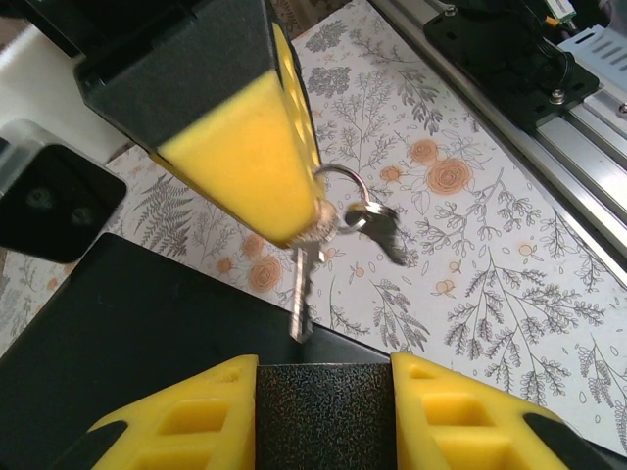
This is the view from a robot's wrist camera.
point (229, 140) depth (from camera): 90 millimetres
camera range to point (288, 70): 103 millimetres
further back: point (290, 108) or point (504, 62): Point (504, 62)
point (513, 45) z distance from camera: 346 millimetres
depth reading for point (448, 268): 314 millimetres
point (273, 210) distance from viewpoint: 97 millimetres
